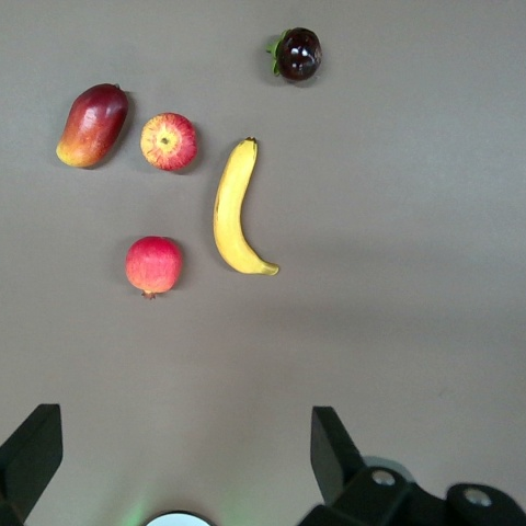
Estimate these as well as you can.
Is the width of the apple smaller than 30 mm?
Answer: no
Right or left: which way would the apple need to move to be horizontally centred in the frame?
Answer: right
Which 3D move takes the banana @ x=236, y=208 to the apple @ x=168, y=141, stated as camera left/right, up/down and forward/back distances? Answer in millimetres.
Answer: left by 87, up by 79 and back by 40
